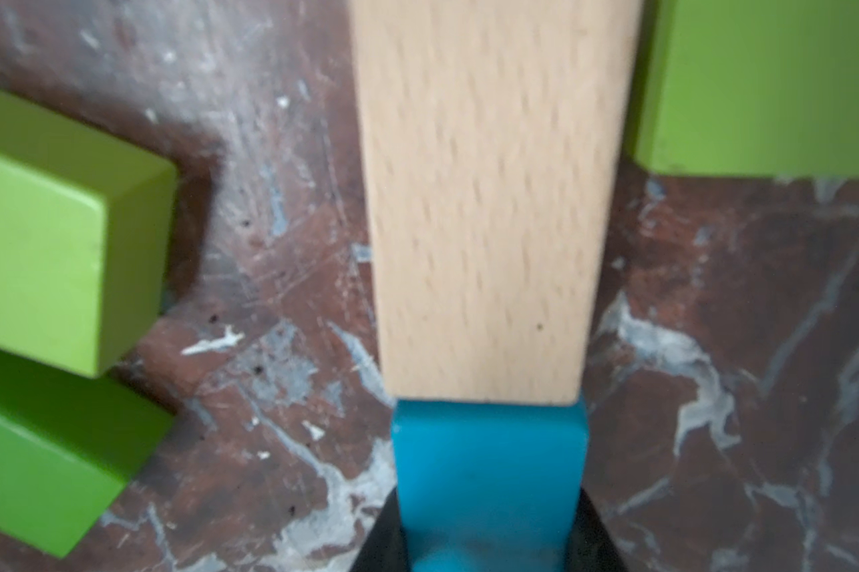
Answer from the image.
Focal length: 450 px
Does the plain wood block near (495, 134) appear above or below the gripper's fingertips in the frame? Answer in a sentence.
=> In the frame, the plain wood block near (495, 134) is above the gripper's fingertips.
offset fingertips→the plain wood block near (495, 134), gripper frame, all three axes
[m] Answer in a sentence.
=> Using the gripper's own axes, the move from the fingertips to the plain wood block near (495, 134) is 0.00 metres to the right, 0.08 metres up and 0.01 metres back.
